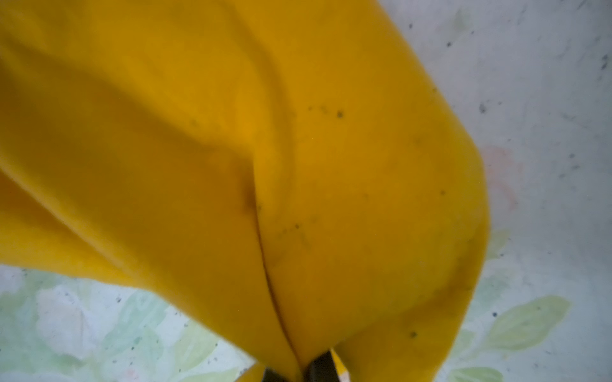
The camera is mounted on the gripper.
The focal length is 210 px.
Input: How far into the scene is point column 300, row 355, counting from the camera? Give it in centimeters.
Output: 7.0
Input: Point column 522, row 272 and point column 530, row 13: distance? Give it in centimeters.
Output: 12.5
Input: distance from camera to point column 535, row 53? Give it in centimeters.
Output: 10.3
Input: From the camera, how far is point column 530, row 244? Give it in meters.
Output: 0.121
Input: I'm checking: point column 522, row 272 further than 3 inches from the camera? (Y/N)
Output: Y.
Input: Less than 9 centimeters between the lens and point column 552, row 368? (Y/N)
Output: N.
